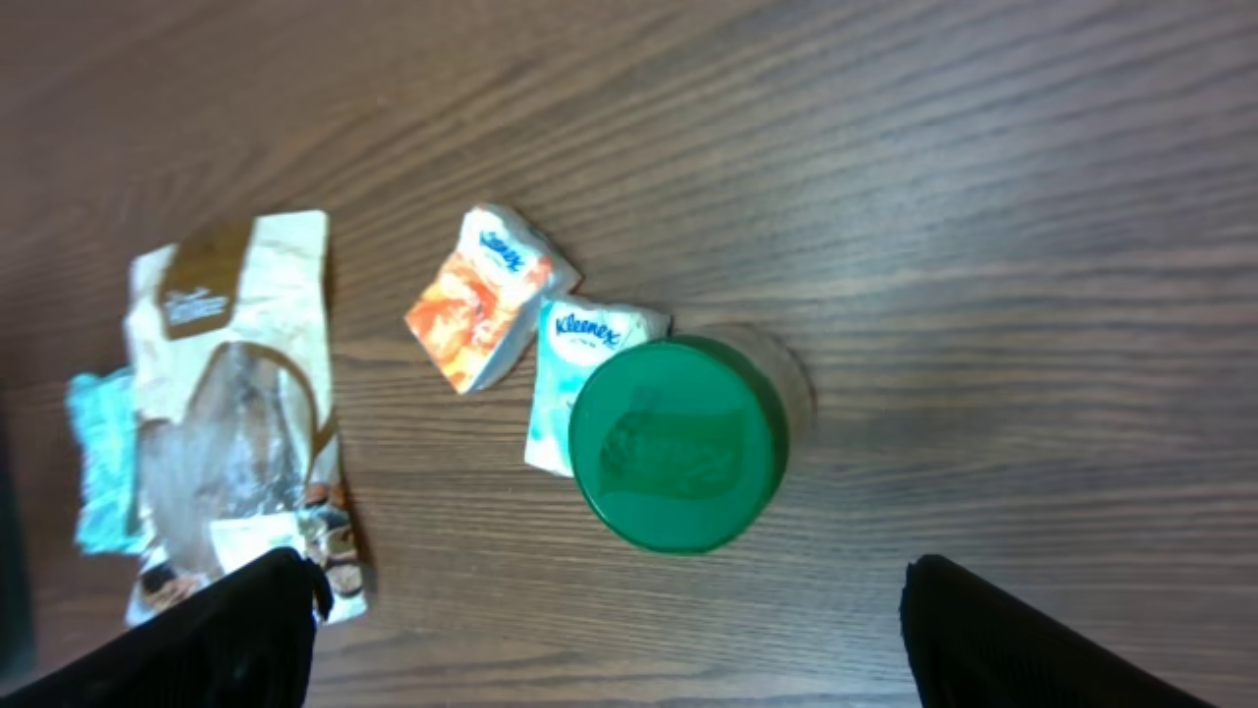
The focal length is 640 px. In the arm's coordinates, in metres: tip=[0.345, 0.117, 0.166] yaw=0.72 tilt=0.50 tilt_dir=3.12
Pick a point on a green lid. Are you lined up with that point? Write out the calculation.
Green lid: pixel (679, 431)
Spot straight below the gripper: (747, 443)
Gap right in the picture ~ -0.020 m
Gap up in the picture ~ 0.002 m
Picture right, in the arm's axes = (cos(yaw), sin(yaw)) = (cos(0.72), sin(0.72)) = (0.752, 0.659)
Picture up, in the arm's axes = (-sin(yaw), cos(yaw)) = (-0.659, 0.752)
Move = gap right * picture right + gap up * picture up = -0.020 * (0.752, 0.659) + 0.002 * (-0.659, 0.752) = (-0.016, -0.012) m
Target = tip + move = (0.345, 0.117) + (-0.016, -0.012) = (0.329, 0.105) m
Length of the move = sqrt((-0.016)**2 + (-0.012)**2) = 0.02000 m
Lined up (within 0.02 m)? 0.02000 >= 0.02, so no
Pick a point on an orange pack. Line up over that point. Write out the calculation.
Orange pack: pixel (504, 268)
Spot straight below the gripper: (747, 443)
Gap right in the picture ~ -0.114 m
Gap up in the picture ~ 0.052 m
Picture right, in the arm's axes = (cos(yaw), sin(yaw)) = (cos(0.72), sin(0.72)) = (0.752, 0.659)
Picture up, in the arm's axes = (-sin(yaw), cos(yaw)) = (-0.659, 0.752)
Move = gap right * picture right + gap up * picture up = -0.114 * (0.752, 0.659) + 0.052 * (-0.659, 0.752) = (-0.120, -0.036) m
Target = tip + move = (0.345, 0.117) + (-0.120, -0.036) = (0.225, 0.081) m
Length of the move = sqrt((-0.120)**2 + (-0.036)**2) = 0.125 m
Lined up already (within 0.02 m)? 0.125 >= 0.02, so no
